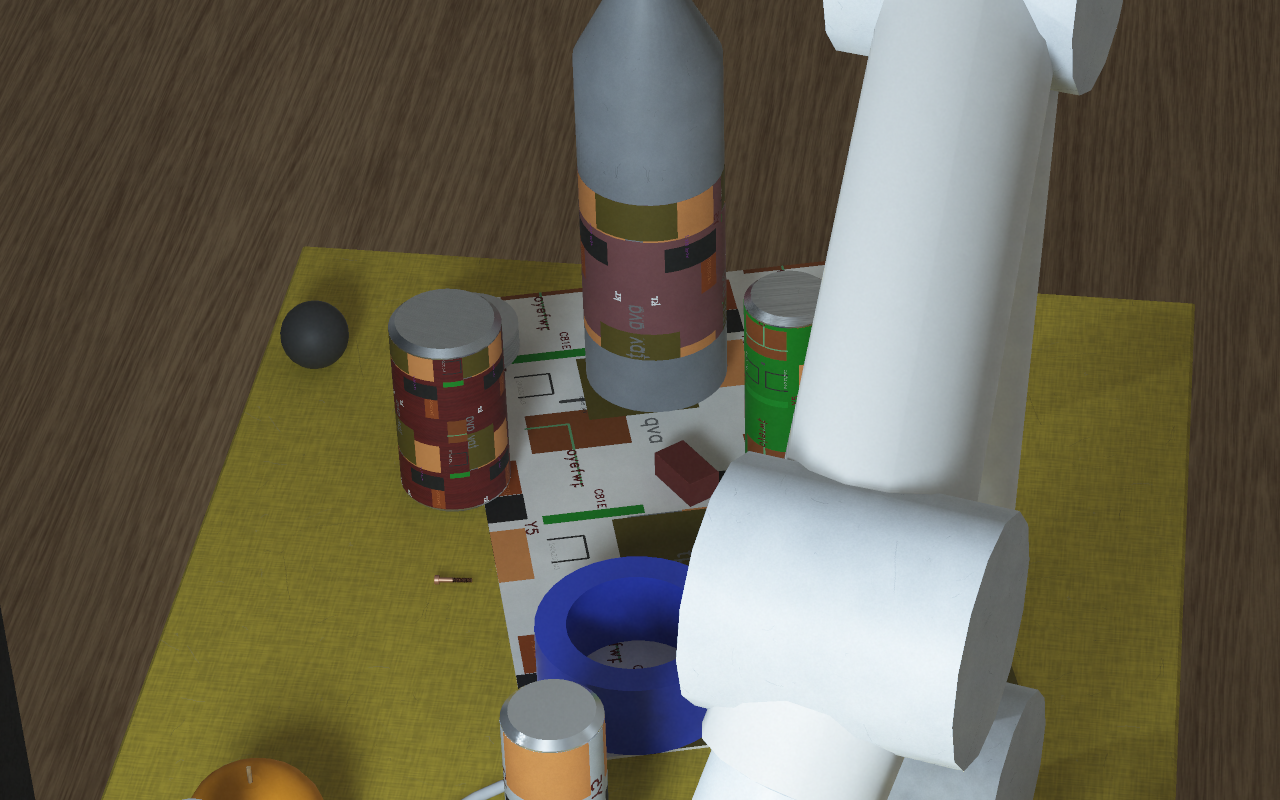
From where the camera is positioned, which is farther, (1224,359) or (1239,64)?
(1239,64)

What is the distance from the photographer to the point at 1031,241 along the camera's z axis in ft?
5.466

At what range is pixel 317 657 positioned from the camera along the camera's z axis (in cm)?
205.9

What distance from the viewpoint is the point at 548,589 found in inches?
82.55

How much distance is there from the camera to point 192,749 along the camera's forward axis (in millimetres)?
2002

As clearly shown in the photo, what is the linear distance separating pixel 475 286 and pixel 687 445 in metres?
0.234

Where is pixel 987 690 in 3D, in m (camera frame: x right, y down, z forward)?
(0.139, 0.116, 1.452)

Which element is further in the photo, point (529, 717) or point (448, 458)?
point (448, 458)

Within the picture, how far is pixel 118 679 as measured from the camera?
3.448m

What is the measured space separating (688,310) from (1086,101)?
6.805ft

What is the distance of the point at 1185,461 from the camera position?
7.138 ft

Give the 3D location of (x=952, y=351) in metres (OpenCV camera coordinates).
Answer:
(0.127, -0.020, 1.478)

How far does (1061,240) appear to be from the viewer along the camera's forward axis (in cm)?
396.5

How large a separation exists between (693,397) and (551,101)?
6.613 ft

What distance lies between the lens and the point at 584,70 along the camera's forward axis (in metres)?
2.095

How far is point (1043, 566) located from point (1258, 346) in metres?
1.760
